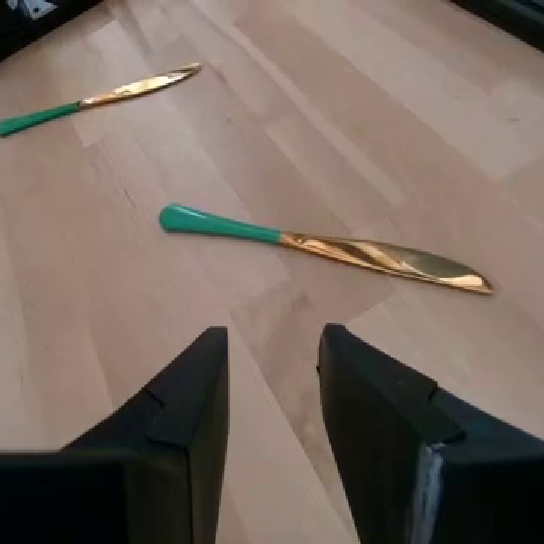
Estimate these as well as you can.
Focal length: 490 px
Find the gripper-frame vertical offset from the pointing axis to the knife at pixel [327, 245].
down 4.0 centimetres
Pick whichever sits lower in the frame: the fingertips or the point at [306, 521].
the point at [306, 521]
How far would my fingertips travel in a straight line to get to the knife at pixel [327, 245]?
roughly 21.9 centimetres
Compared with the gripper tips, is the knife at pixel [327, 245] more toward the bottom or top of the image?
top
